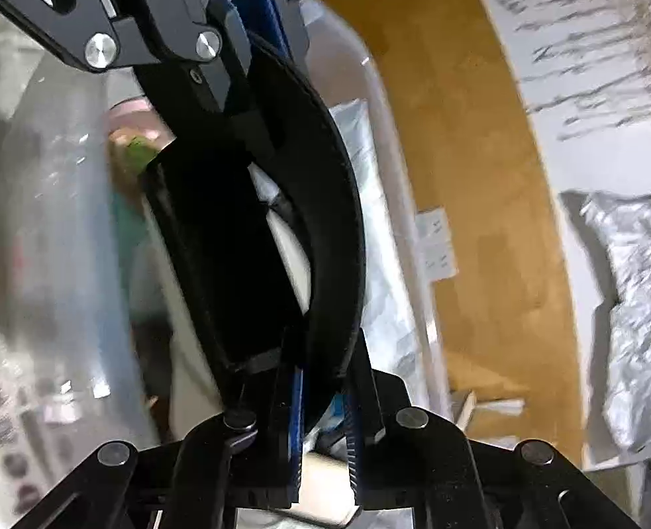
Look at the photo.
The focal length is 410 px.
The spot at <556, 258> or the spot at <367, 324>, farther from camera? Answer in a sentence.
My answer is the spot at <556, 258>.

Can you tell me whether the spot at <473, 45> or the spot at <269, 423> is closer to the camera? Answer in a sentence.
It looks like the spot at <269, 423> is nearer.

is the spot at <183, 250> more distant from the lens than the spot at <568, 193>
No

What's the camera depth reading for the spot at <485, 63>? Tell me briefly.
Estimated at 0.854 meters.

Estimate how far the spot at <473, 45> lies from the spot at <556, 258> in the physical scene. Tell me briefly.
Around 0.557 meters.

